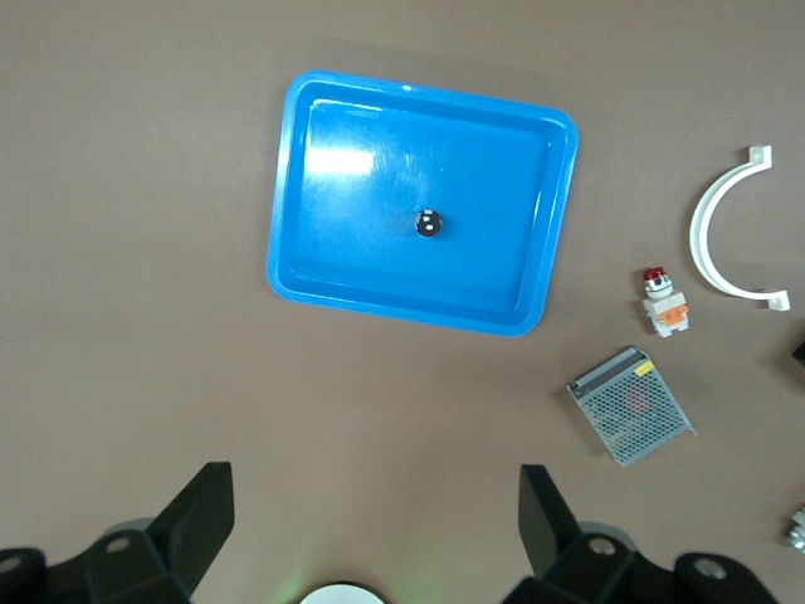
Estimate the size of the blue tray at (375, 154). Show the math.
True size ~ 33.1 cm
Edge pixels: (277, 180), (559, 227)
Size in pixels = sqrt((559 - 277)**2 + (227 - 180)**2) = 286 px
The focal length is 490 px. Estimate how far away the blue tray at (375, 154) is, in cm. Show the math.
Distance from the camera = focal length * true size / size in pixels = 490 * 33.1 / 286 = 56.7 cm
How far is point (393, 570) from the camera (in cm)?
68.8
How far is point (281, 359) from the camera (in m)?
0.631
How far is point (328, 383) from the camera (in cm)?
63.6
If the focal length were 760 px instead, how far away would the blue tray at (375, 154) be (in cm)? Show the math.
Distance from the camera = focal length * true size / size in pixels = 760 * 33.1 / 286 = 88.0 cm
